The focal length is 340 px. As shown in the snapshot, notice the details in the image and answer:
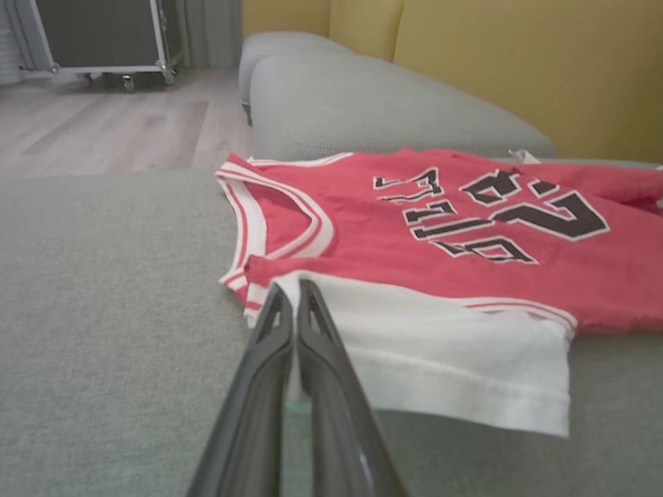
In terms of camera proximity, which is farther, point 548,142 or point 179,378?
point 548,142

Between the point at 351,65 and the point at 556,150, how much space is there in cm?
67.1

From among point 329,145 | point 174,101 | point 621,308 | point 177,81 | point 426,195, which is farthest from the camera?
point 177,81

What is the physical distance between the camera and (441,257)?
0.229 meters

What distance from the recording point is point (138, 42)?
201.1cm

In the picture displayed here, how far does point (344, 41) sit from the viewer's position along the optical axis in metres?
2.121

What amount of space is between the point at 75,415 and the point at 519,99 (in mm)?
1011

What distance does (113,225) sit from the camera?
25.0 centimetres

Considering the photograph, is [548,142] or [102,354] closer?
[102,354]

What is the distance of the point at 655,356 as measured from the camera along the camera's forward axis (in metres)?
0.198

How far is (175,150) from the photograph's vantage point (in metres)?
1.401

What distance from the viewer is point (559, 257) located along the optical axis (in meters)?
0.246

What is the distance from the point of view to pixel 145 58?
206.9 cm

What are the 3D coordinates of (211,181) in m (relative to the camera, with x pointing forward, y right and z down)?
(0.335, -0.122, -0.069)

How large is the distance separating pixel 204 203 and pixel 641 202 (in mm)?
377

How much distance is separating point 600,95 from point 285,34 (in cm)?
199.9

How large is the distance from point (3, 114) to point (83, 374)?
96.21 inches

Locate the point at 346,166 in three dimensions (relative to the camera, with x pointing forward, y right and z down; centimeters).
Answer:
(36.2, 1.5, -8.6)

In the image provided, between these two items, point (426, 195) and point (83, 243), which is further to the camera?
point (426, 195)

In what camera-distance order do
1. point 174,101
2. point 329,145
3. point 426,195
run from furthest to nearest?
point 174,101 > point 329,145 > point 426,195

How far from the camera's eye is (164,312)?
0.182 m

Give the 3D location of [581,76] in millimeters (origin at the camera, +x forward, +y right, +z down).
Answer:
(706, 487, -335)

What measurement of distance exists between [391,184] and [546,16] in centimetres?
76.0
